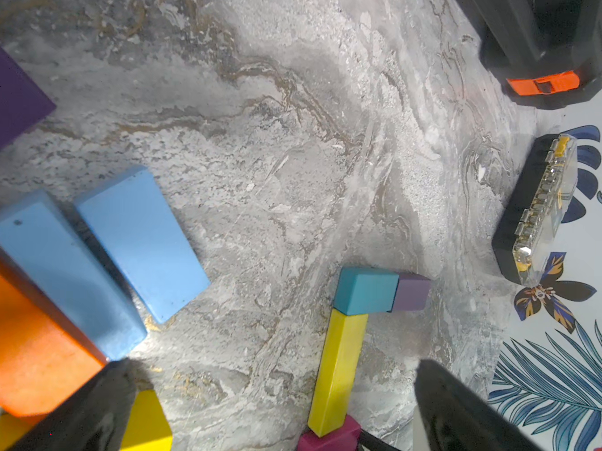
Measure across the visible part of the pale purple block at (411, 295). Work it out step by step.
Real size ≈ 3.2 cm
Endpoints: (409, 311), (416, 274)
Size in the image = √((416 - 409)² + (311 - 274)²) = 38 px
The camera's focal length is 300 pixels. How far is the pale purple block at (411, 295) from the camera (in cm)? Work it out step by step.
Depth = focal length · real size / size in the image = 300 · 3.2 / 38 = 25.3 cm
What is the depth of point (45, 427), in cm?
6.6
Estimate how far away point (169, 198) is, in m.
0.140
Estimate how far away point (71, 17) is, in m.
0.108
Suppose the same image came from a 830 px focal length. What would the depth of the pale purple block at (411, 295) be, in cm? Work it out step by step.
Depth = focal length · real size / size in the image = 830 · 3.2 / 38 = 69.9 cm
